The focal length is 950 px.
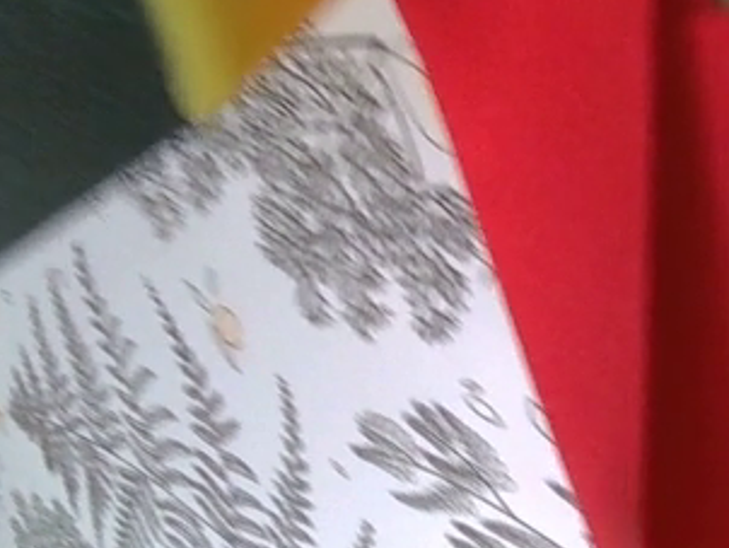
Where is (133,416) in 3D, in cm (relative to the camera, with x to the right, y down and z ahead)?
(-5.0, 3.1, 21.5)

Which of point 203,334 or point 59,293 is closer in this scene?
point 203,334

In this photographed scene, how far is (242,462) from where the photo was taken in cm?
18.2

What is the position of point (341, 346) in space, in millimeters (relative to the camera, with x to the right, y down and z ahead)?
(-3, 11, 147)

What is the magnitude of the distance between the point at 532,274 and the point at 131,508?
0.154 meters

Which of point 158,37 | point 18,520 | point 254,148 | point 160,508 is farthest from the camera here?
point 18,520

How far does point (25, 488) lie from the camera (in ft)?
0.951

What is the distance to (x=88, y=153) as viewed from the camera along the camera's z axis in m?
0.088

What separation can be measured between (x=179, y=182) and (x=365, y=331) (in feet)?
0.165

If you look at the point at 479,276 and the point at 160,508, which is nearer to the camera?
the point at 479,276

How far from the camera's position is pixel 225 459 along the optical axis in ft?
0.614

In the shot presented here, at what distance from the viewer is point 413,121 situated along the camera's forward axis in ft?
0.399

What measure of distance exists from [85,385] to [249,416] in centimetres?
7.1

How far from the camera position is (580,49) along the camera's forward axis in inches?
3.75

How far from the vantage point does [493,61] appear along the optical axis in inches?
4.11

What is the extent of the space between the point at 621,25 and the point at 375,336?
0.064 meters

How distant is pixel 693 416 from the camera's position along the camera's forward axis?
95mm

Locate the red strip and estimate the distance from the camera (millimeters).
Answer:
(585, 138), 97 millimeters
